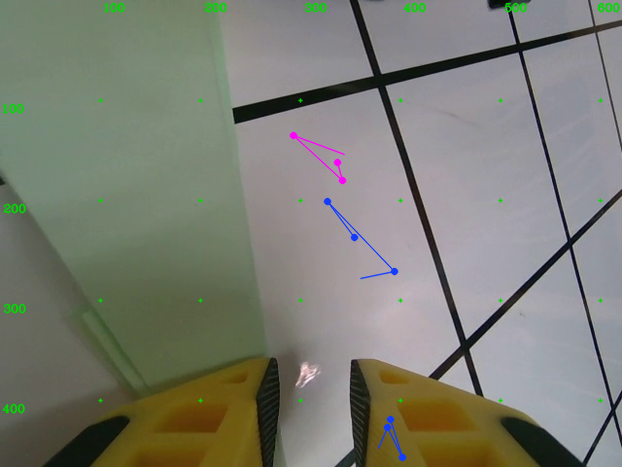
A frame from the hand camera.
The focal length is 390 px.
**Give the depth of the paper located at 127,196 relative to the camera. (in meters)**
0.079 m.

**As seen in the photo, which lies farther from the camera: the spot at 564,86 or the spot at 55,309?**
The spot at 564,86.

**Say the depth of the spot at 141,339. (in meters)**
0.079 m.

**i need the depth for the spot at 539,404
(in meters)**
0.170 m.

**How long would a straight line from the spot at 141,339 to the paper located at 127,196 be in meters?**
0.030 m.

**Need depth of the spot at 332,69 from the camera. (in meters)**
0.116 m.

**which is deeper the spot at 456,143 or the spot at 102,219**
The spot at 456,143.

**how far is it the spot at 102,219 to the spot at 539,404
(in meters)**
0.189 m.

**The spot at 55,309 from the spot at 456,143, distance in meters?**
0.139 m.

